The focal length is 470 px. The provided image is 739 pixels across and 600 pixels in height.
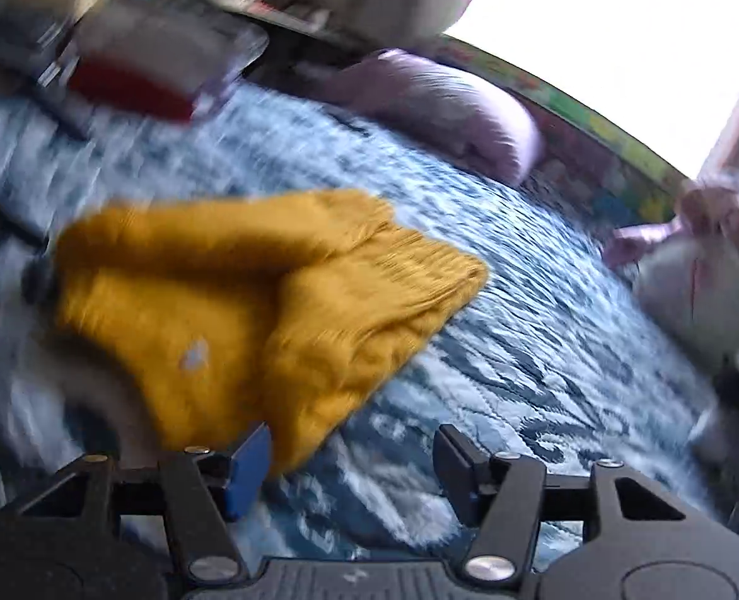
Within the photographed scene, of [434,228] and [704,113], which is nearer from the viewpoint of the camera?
[434,228]

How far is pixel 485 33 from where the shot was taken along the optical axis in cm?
174.3

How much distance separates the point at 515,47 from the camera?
1.711 m

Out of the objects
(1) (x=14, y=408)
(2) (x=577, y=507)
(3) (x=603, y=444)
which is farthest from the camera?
(3) (x=603, y=444)

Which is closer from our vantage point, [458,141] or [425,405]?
[425,405]

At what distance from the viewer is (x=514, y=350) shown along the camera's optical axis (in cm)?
44.3

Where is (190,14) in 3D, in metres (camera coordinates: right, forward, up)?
(-0.239, 0.521, 0.393)

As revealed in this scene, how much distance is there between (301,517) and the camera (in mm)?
197

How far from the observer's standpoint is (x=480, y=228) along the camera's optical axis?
78.6cm

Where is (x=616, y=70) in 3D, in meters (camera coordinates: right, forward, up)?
(1.021, 1.572, 0.954)

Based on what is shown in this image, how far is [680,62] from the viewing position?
1.448 meters

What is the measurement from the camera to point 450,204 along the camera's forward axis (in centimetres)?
82.2

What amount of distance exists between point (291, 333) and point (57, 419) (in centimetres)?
12.4

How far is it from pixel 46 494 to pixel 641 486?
0.113m

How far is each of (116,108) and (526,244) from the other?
743 mm

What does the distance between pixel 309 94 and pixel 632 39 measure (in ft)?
4.469

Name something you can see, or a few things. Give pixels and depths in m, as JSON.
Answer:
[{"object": "pillow", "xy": [453, 111], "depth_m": 1.313}]

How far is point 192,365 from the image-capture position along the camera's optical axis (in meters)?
0.213
